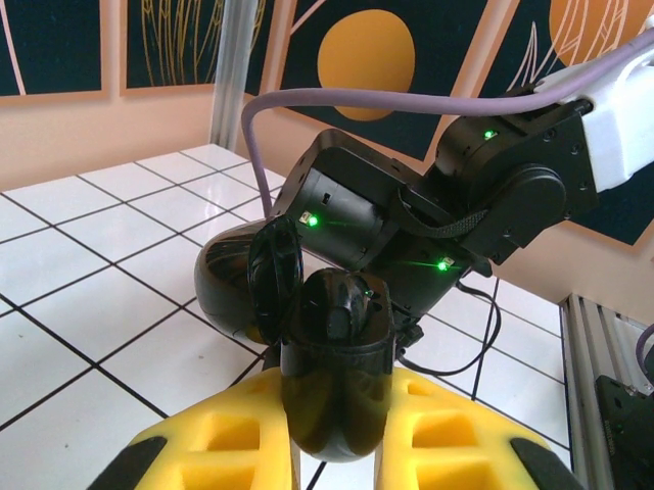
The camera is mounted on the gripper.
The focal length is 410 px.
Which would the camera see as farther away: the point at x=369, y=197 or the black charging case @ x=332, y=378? point at x=369, y=197
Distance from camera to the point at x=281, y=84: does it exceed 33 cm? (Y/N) Y
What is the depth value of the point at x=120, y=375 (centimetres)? 33
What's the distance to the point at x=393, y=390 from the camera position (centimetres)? 8
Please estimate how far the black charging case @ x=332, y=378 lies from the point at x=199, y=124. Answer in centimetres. 81
